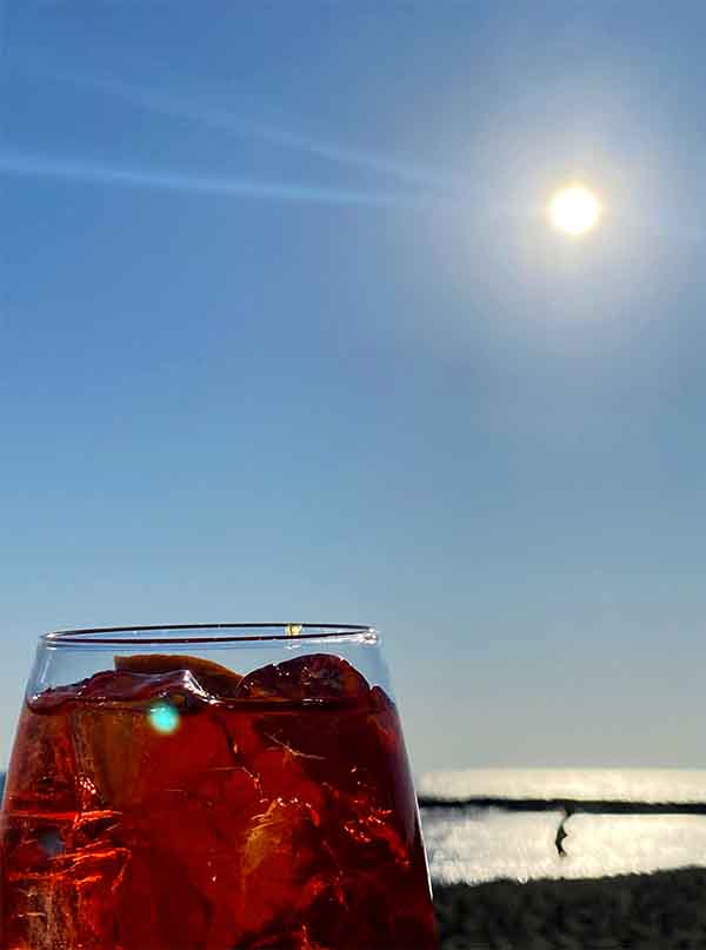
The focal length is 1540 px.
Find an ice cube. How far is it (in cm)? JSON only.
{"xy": [305, 679], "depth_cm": 31.0}
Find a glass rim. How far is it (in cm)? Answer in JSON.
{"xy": [210, 635], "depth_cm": 33.0}
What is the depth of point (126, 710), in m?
0.31
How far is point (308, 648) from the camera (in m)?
0.31
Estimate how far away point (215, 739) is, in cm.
30.7
